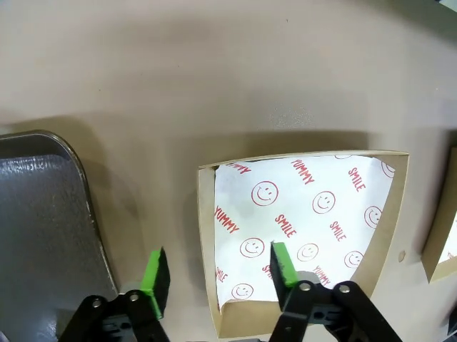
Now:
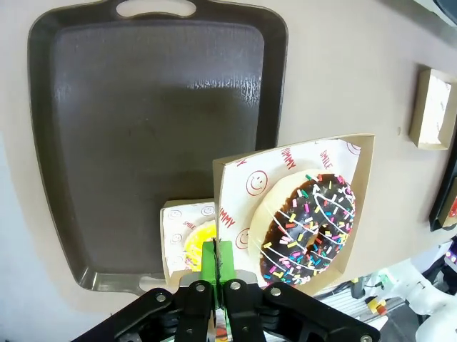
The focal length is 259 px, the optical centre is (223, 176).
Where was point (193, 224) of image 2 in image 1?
out of view
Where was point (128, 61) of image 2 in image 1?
out of view
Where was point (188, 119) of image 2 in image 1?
[33, 278]
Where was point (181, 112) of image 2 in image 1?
[25, 271]
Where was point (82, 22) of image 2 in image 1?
out of view
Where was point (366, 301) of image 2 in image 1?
out of view
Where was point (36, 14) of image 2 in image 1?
out of view
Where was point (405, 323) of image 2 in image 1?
out of view
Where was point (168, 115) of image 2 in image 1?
[16, 272]
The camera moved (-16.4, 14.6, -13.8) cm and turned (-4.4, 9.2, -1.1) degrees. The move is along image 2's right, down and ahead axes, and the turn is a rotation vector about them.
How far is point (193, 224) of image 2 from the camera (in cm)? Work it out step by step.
In image 1: out of view, so can't triangulate
Depth ≈ 32.8 cm
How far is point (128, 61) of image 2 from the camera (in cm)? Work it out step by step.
In image 1: out of view, so can't triangulate
Depth ≈ 25.4 cm
